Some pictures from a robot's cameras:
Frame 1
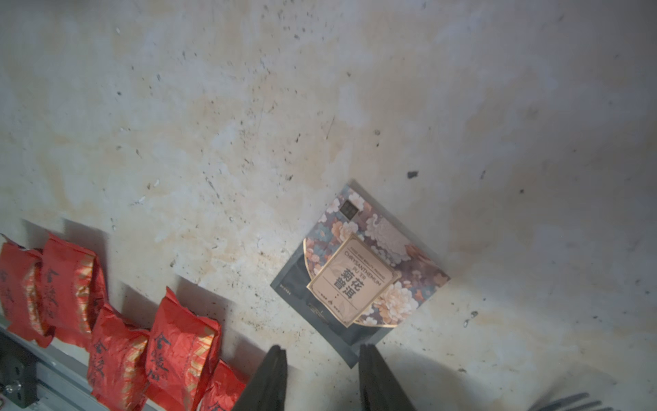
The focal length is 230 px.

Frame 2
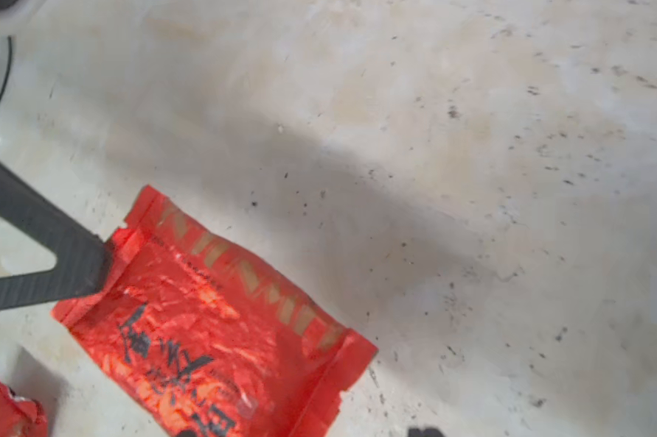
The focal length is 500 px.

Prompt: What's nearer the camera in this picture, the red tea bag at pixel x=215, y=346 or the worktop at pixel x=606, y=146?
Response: The red tea bag.

